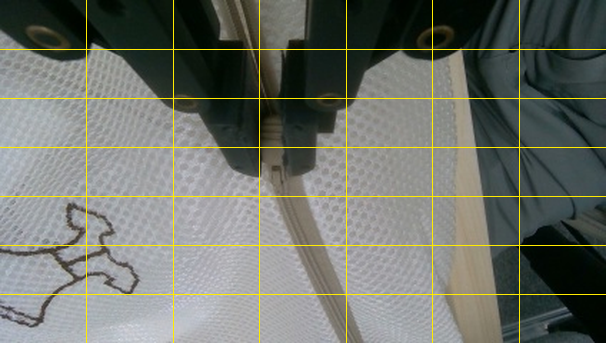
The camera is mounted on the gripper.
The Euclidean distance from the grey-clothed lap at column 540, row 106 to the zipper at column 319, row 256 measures 21.6 cm.
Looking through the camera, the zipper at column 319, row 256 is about 13.4 cm away.
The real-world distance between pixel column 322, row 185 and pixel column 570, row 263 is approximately 42.3 cm.
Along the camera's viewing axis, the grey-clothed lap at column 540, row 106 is 23.2 cm out.
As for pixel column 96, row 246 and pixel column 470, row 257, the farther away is pixel column 470, row 257.
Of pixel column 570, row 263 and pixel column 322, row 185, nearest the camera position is pixel column 322, row 185.
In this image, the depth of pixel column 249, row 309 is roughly 18.5 cm.
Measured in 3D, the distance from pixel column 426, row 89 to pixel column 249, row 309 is 15.4 cm.
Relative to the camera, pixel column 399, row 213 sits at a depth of 12.2 cm.
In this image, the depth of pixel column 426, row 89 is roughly 11.7 cm.
